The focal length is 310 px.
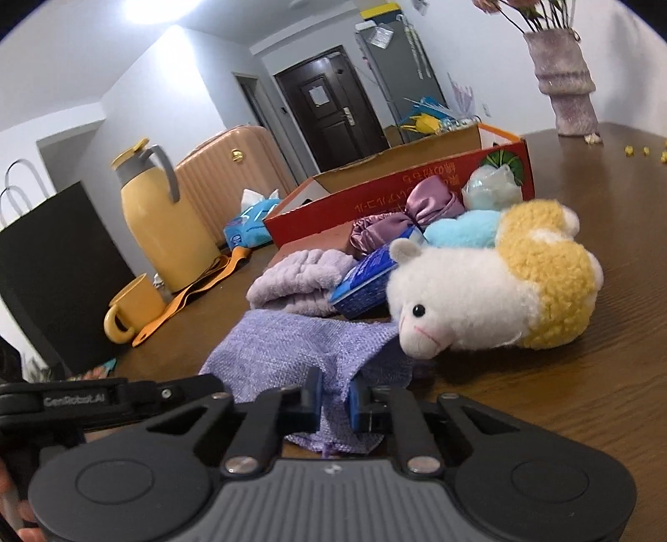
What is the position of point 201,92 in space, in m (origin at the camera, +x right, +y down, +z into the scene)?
(-1.236, -1.929, 2.205)

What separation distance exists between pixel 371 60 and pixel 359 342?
10.312ft

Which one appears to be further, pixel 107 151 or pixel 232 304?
pixel 107 151

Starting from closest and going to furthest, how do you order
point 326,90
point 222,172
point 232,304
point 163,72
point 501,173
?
point 501,173, point 232,304, point 222,172, point 163,72, point 326,90

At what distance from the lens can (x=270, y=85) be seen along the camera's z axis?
3.700 metres

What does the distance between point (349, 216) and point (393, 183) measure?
0.063 metres

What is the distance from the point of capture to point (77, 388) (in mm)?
106

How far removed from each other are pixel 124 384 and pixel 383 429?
120mm

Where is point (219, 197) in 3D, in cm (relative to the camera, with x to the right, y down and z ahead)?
(-25.4, -22.7, 62.6)

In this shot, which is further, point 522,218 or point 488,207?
point 488,207

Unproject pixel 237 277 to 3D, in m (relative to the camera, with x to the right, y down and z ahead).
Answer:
(-0.152, -0.037, 0.471)

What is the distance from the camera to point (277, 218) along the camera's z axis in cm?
36.4

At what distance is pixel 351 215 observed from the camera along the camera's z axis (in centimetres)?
34.4

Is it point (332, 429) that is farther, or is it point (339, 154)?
point (339, 154)

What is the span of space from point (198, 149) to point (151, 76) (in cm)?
280.5

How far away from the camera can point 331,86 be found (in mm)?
3818

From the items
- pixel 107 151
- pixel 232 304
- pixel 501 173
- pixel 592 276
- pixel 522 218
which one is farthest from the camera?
pixel 107 151

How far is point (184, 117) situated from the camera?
2343mm

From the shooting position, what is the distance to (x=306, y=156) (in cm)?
429.6

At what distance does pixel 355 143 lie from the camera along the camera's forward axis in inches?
169.21

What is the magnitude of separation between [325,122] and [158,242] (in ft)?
14.691

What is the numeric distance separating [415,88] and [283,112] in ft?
7.537

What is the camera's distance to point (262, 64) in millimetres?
3598
